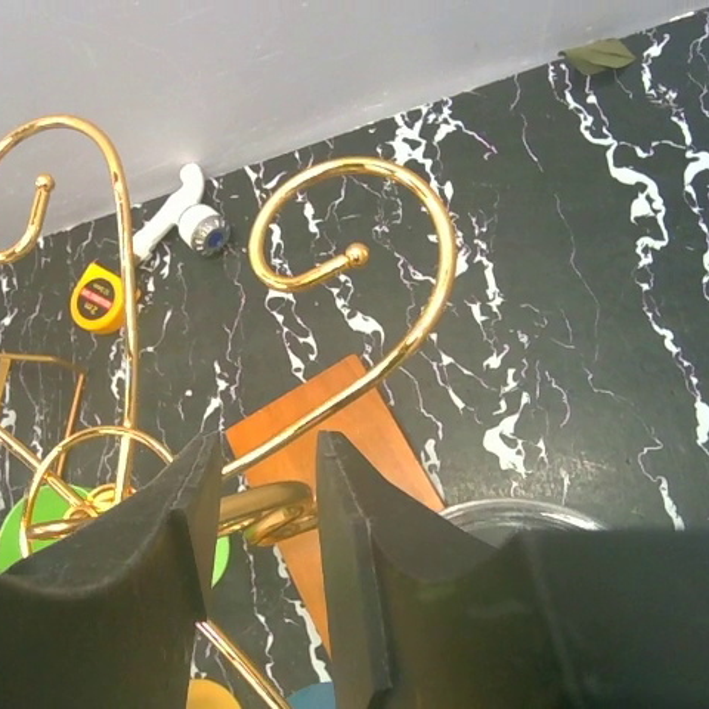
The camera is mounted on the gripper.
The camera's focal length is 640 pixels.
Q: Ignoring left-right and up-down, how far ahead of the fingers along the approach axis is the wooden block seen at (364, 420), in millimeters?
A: 187 millimeters.
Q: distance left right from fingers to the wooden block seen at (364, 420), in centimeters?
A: Right by 6.9 centimeters.
